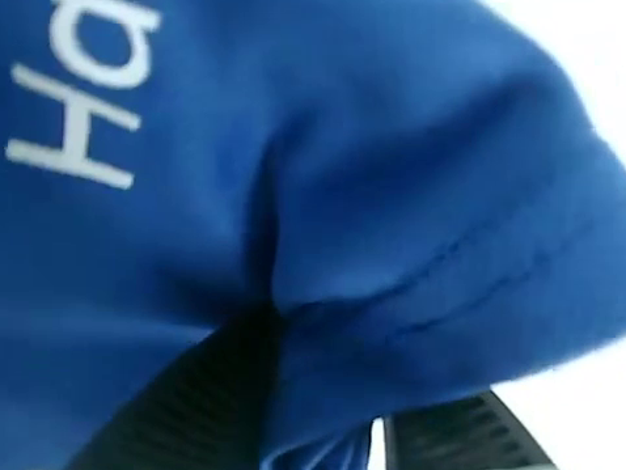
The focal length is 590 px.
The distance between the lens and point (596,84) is 9.2 centimeters.
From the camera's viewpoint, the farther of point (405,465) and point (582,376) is point (582,376).
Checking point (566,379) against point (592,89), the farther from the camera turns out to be point (566,379).
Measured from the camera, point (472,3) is 8.6 centimeters away.
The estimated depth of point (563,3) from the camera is 8.7 centimeters.
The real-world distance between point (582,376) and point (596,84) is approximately 6.6 centimeters.
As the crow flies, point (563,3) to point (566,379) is 8.0 centimeters.
